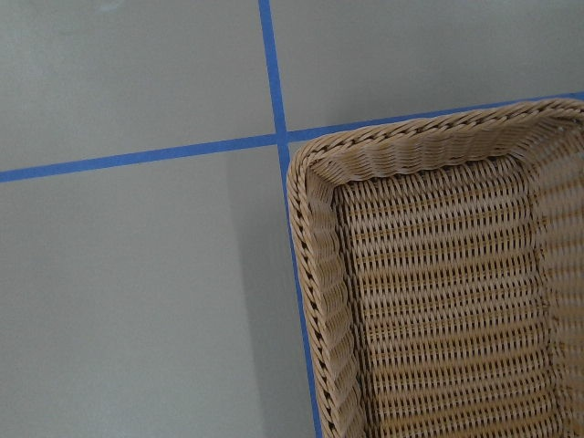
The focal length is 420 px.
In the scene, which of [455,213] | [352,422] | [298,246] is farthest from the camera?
[455,213]

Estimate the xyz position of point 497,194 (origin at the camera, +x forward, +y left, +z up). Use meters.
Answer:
(0.371, -0.180, 0.023)

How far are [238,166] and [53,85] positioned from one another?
0.191 metres

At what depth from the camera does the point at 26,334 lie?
15.59 inches

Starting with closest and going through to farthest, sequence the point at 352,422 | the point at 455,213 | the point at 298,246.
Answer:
the point at 298,246 < the point at 352,422 < the point at 455,213

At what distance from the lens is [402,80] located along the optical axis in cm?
38.8

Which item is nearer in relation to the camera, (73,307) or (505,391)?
(505,391)

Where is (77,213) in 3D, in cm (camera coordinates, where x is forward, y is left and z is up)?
(39.6, 20.1, 0.7)

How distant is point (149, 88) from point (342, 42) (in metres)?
0.184

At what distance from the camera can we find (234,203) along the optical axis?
392mm

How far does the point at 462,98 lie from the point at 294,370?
0.293 meters

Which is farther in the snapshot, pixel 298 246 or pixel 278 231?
pixel 278 231

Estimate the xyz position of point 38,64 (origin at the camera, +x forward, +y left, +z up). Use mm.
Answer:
(397, 239, 147)

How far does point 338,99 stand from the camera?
0.390m

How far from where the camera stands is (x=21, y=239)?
39.7cm

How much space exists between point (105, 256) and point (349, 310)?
0.230 meters

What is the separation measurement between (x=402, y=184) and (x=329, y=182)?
67 millimetres

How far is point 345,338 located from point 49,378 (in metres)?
0.278

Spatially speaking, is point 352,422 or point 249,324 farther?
point 249,324

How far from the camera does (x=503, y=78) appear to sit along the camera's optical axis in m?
0.386

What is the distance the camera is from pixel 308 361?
1.271 ft

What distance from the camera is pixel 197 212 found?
39.3cm

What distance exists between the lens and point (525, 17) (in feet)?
1.265
